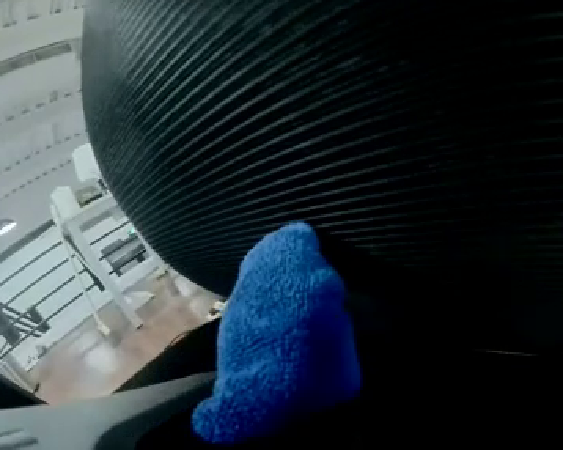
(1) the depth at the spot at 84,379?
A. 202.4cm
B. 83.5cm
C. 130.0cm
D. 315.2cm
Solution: B
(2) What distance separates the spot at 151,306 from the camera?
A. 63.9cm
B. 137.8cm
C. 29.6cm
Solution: B
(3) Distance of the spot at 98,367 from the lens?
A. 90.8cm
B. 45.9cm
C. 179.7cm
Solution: A
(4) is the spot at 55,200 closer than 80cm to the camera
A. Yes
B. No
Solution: B
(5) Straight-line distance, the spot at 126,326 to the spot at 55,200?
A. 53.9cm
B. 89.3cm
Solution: B
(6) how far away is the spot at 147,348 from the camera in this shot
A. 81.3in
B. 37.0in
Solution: B
